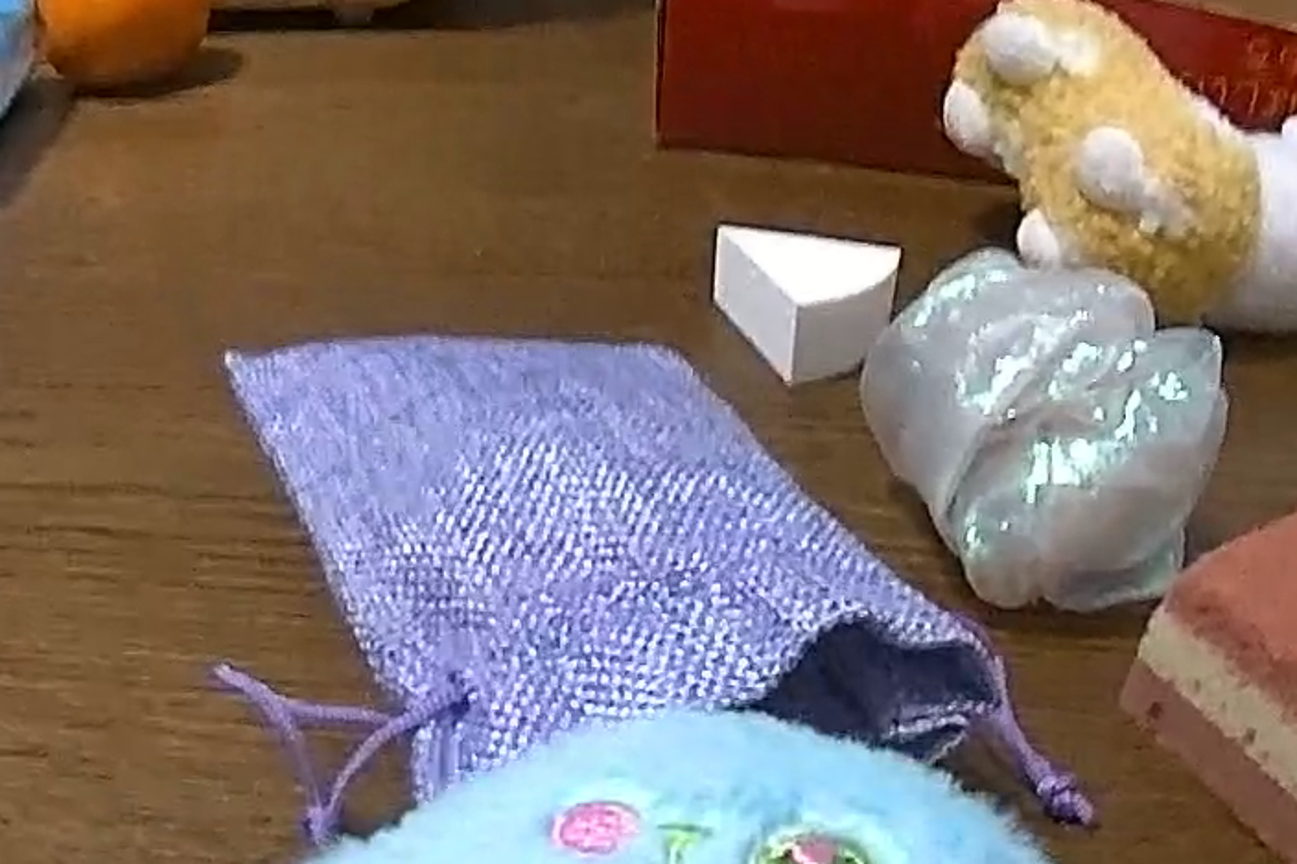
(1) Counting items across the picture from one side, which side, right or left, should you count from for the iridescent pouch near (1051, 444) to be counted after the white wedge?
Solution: left
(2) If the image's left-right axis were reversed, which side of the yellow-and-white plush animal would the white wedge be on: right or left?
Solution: right
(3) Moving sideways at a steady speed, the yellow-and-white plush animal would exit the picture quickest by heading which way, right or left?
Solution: right
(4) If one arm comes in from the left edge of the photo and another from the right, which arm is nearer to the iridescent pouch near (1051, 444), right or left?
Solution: right
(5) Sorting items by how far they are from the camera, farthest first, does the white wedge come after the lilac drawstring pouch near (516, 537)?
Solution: no
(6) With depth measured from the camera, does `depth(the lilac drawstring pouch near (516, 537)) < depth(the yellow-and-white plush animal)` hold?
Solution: yes
